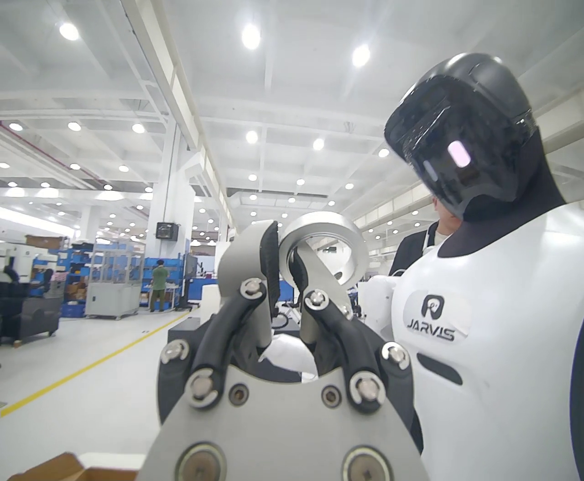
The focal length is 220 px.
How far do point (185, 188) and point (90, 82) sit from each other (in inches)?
115.45

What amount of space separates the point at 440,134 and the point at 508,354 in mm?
289

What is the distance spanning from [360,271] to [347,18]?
4816mm

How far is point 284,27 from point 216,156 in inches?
153.53

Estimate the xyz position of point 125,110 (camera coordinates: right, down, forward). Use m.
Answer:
(-3.550, -2.961, 4.610)

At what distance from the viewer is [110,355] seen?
2.901m

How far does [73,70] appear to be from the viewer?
3.815m

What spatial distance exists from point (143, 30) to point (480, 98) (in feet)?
15.066

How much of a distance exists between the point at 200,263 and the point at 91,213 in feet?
12.489

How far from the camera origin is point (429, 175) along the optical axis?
13.72 inches

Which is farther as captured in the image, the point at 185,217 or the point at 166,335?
the point at 185,217

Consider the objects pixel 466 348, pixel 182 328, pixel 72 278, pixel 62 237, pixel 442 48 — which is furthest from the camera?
pixel 62 237

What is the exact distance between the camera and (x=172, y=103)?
4.103 metres

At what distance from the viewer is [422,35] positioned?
337.1 centimetres

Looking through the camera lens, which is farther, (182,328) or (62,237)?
(62,237)

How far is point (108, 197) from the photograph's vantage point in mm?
6918

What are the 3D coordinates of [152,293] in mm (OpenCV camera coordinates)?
(-3650, 1384, 5915)

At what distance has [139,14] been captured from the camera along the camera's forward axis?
2.717 meters

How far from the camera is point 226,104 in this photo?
472.4cm

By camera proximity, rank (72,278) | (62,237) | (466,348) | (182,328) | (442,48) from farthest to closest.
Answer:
(62,237)
(72,278)
(442,48)
(182,328)
(466,348)

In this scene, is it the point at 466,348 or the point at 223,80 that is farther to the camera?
the point at 223,80

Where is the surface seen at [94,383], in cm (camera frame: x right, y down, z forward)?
(-199.3, 147.0, 212.0)

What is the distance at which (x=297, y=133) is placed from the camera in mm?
5652
